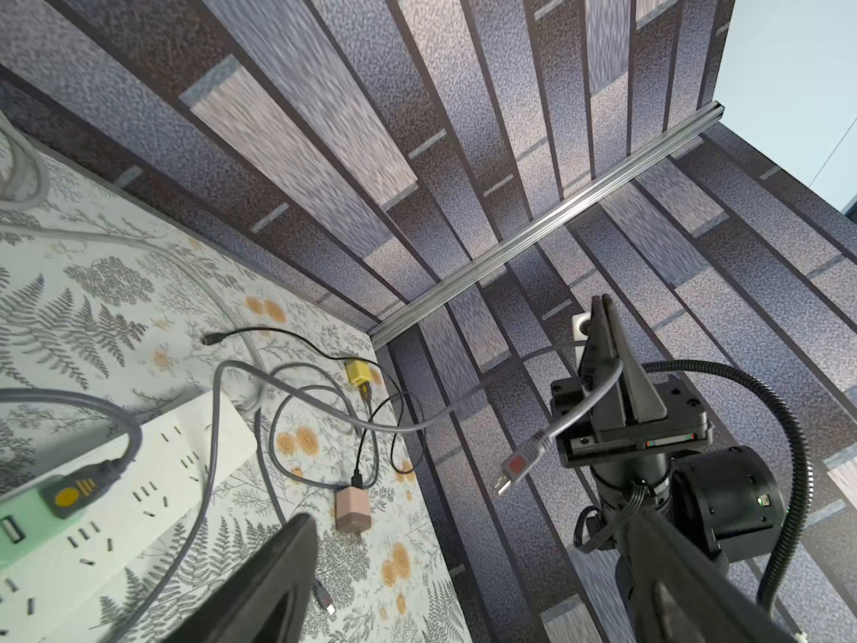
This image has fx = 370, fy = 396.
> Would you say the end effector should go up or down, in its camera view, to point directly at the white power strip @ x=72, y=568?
Down.
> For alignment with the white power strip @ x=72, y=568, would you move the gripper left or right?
Left.
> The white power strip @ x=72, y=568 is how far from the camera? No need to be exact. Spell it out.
Eight inches.
